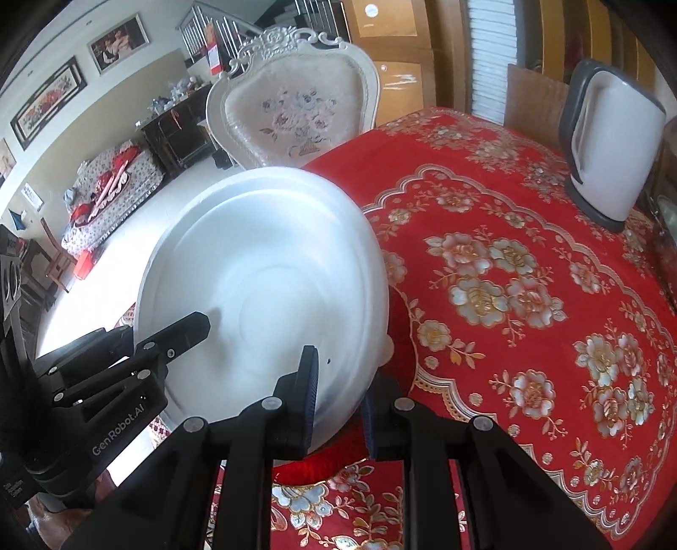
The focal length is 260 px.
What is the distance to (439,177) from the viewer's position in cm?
33.4

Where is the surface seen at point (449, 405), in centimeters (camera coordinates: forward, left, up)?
(18.0, -9.1, -9.5)

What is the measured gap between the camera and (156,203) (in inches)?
88.21

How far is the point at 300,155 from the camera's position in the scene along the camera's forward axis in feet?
2.290

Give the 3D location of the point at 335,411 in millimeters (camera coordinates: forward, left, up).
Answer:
(90, 0, -47)

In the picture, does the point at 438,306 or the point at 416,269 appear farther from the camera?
the point at 416,269

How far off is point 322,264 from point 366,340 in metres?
0.066

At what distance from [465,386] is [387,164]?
33.5cm

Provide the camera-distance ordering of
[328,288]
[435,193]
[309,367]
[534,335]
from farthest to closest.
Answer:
[435,193] → [534,335] → [328,288] → [309,367]

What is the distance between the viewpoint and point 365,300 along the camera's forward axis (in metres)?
0.097

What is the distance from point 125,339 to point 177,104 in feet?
10.399

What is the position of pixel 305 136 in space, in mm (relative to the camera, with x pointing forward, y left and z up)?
(658, 85, 431)

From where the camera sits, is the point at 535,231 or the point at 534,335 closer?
the point at 534,335

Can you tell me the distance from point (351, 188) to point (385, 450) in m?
0.344

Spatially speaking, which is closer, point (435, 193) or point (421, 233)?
point (421, 233)

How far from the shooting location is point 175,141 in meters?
2.204

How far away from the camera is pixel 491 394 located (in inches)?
6.89

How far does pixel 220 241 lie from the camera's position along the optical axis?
0.517 ft

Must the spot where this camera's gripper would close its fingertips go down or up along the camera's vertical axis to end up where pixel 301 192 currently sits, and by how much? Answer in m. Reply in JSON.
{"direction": "up", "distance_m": 0.086}

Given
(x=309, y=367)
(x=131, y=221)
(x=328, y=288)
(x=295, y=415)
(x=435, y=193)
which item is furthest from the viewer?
(x=131, y=221)

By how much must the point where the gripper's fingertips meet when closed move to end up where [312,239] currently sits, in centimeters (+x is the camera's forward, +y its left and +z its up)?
(1.6, 1.4, 6.3)

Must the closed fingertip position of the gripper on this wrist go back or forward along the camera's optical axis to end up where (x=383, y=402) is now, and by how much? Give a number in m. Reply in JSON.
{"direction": "back", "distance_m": 0.048}

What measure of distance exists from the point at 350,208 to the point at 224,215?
84mm

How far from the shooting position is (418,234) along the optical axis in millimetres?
281

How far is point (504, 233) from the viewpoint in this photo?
0.851 ft

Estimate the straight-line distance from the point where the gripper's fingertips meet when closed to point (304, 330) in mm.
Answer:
33

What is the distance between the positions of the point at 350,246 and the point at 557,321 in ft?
0.769
